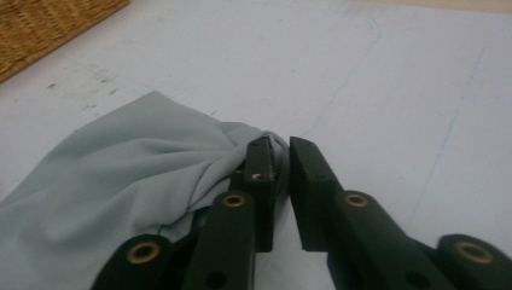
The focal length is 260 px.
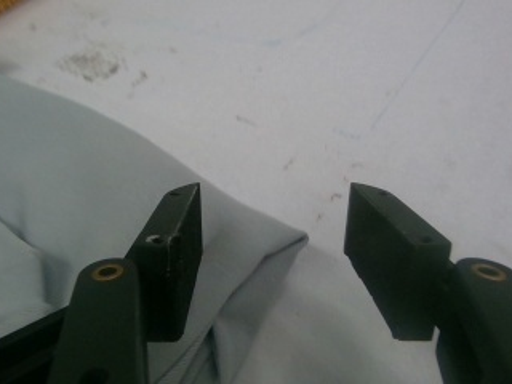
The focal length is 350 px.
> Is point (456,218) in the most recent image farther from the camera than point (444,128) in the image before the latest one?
No
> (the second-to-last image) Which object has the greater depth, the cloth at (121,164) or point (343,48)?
point (343,48)
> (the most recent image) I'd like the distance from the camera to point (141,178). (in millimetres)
154
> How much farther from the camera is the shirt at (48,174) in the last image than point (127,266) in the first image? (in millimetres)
118
